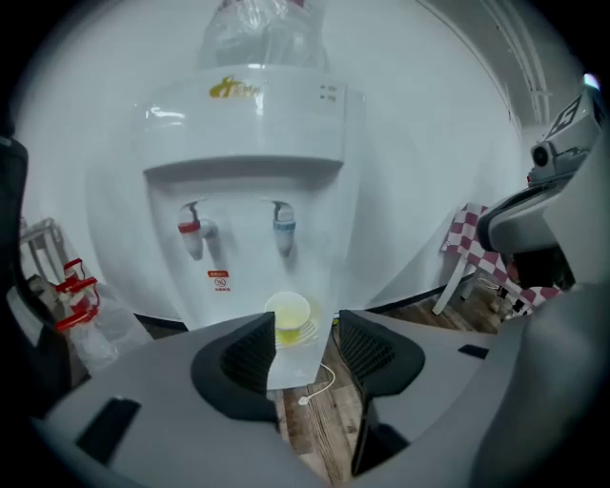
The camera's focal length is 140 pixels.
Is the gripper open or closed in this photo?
The gripper is open, with a gap between its two black fingers.

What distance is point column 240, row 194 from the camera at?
13.8 centimeters

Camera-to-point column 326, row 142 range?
12.4 centimeters

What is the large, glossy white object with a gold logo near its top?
It is a water dispenser.

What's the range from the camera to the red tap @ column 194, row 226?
12.4 centimeters

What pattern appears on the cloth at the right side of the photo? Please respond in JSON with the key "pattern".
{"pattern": "checkered"}

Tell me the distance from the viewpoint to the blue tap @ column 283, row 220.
14.2 centimeters

